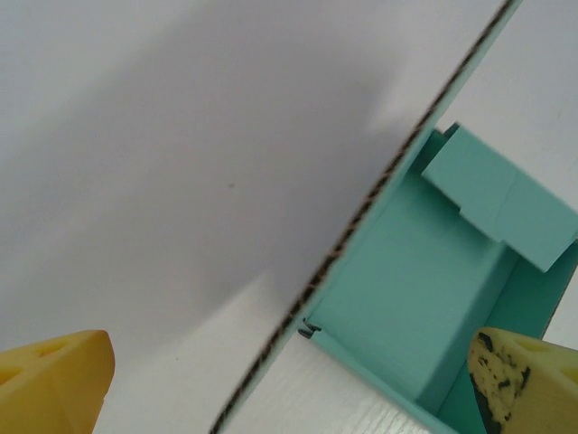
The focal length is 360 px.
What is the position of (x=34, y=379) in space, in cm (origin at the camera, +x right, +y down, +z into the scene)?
(-5.0, 3.2, 6.9)

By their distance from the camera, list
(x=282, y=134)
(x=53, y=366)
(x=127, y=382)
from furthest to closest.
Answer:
(x=282, y=134), (x=127, y=382), (x=53, y=366)

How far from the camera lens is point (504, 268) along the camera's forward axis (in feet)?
0.801

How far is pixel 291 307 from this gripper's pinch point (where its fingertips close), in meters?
0.124

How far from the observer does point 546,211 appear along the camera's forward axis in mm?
203

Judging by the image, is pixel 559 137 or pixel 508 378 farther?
pixel 559 137

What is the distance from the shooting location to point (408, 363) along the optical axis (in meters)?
0.219

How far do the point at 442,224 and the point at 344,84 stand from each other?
0.400 feet

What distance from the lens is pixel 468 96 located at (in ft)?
0.897

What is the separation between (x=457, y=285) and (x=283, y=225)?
124 mm

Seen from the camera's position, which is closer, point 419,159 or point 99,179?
point 99,179

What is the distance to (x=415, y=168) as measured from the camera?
25.0cm

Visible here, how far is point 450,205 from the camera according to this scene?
248 millimetres

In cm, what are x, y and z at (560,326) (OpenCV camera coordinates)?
(18.9, 7.5, 24.1)

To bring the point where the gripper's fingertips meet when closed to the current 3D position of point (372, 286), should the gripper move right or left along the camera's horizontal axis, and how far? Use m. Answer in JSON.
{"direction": "right", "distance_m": 0.054}

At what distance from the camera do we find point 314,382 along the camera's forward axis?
0.208 m

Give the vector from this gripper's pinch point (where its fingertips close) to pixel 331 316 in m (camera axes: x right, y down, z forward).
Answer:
(0.027, 0.026, 0.125)

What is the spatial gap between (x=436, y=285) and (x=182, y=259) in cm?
16.4

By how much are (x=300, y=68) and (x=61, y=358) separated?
0.765ft

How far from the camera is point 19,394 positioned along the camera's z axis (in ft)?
0.215

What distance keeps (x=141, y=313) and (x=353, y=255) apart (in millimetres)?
133

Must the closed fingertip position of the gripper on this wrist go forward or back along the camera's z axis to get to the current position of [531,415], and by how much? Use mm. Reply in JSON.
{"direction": "back", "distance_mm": 21}

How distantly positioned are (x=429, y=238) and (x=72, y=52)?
0.878ft

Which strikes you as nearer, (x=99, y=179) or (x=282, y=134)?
(x=99, y=179)

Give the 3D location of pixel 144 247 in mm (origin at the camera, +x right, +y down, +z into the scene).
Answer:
(-84, 18, 210)

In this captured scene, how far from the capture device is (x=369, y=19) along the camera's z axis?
275 millimetres

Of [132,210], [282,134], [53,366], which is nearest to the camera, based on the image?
[53,366]
